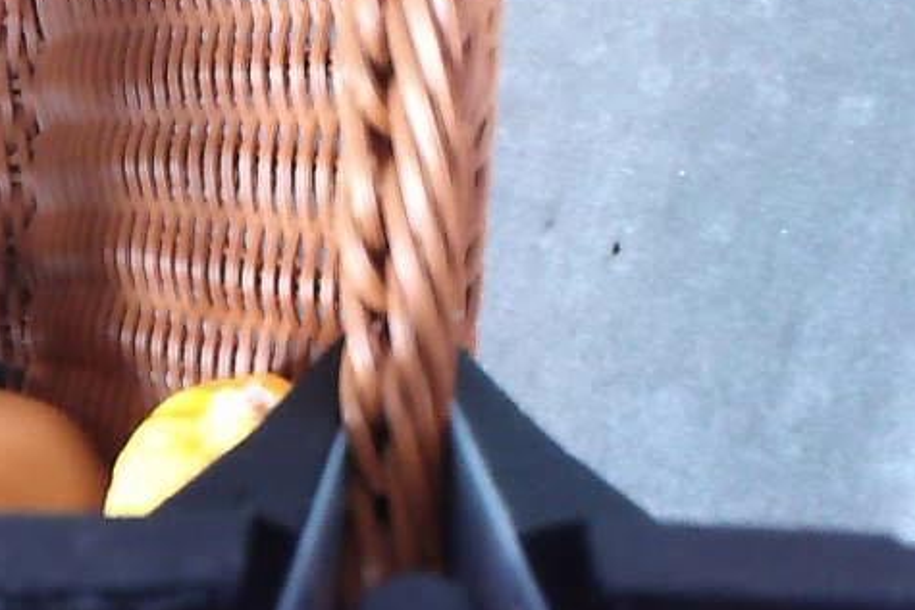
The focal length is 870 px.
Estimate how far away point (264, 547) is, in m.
0.056
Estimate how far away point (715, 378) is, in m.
0.272
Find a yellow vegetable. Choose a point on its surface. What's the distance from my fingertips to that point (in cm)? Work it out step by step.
Where the fingertips would meet: at (405, 351), depth ≈ 13.4 cm
Yellow vegetable: at (201, 422), depth ≈ 17.3 cm
Forward = object depth − fingertip depth = 17.3 − 13.4 = 3.9 cm
Right of the fingertips ≈ -4.1 cm
Down from the fingertips ≈ 2.2 cm
Straight-line distance = √(forward² + right² + down²) = √(3.9² + (-4.1)² + 2.2²) = 6.1 cm
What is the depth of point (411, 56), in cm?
10.1
